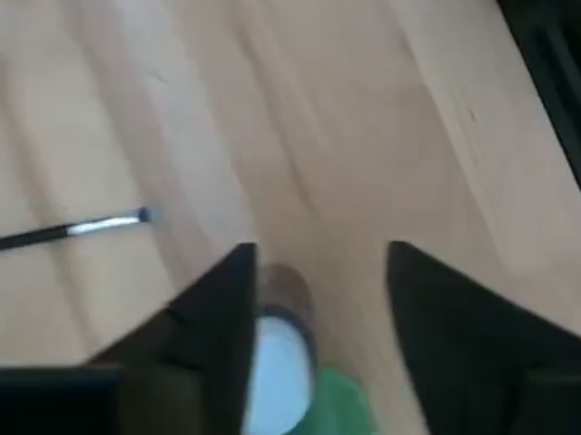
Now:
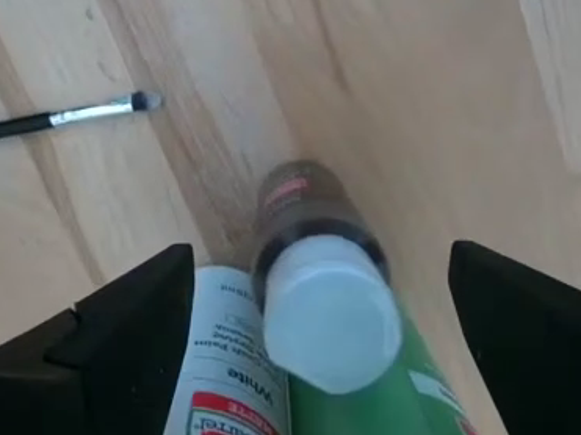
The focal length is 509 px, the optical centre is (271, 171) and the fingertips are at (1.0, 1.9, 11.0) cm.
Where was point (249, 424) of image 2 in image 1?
out of view
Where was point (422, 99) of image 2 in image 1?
[370, 211]
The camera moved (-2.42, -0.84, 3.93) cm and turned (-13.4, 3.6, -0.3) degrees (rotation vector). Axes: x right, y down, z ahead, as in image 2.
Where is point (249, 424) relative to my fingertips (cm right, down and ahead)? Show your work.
Same point in image 1: out of view, so can't triangulate
Estimated depth ≈ 12.3 cm
Right of the camera = (x - centre x) × depth / focal length = (249 - 271) × 12.3 / 509 = -0.5 cm
Down from the camera = (y - centre y) × depth / focal length = (424 - 171) × 12.3 / 509 = 6.1 cm
From the fingertips = (right, down, depth) - fingertips = (-0.5, 6.1, 12.3) - (1.0, 1.9, 11.0) = (-1.5, 4.2, 1.3) cm
Between the fingers? no
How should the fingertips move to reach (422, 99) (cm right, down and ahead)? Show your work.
Same point in image 1: (370, 211)
Lens distortion: small
Corrected for the turn = (370, 211) rotated by (13.4, -3.6, 0.3) degrees = (338, 92)
Shift in x = 338 - 422 = -84 px
Pixels from centre = 338 - 271 = 67 px
Depth = (focal length × move right - pixels from centre × move ahead) / shift = (509 × (-2.42) - 67 × 3.93) / (-84) = (-1231.78 - 263.31) / (-84) = -1495.09 / (-84) = 17.8 cm
Right of the camera = (x - centre x) × depth / focal length = (422 - 271) × 17.8 / 509 = 5.3 cm
Down from the camera = (y - centre y) × depth / focal length = (99 - 171) × 17.8 / 509 = -2.5 cm
From the fingertips = (right, down, depth) - fingertips = (5.3, -2.5, 17.8) - (1.0, 1.9, 11.0) = (4.3, -4.4, 6.8) cm
Between the fingers? no
